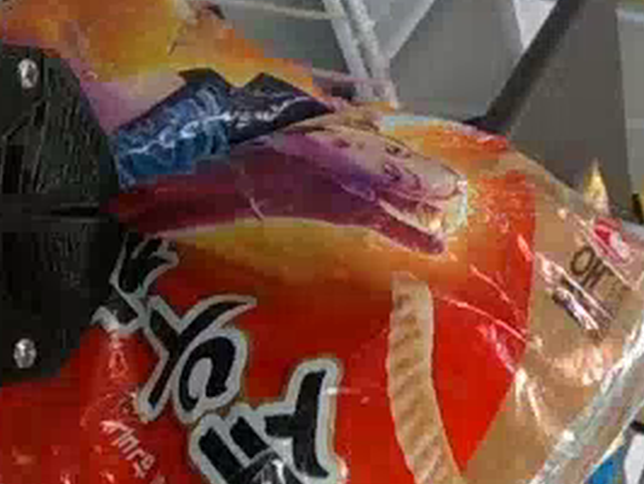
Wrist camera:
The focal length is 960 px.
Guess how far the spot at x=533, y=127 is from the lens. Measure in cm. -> 108.1 centimeters
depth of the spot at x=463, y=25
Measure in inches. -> 84.0 inches
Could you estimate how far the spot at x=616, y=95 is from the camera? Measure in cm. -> 129.6 centimeters
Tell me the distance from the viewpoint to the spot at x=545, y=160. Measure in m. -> 1.125 meters
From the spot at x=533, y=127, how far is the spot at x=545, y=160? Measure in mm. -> 62 millimeters
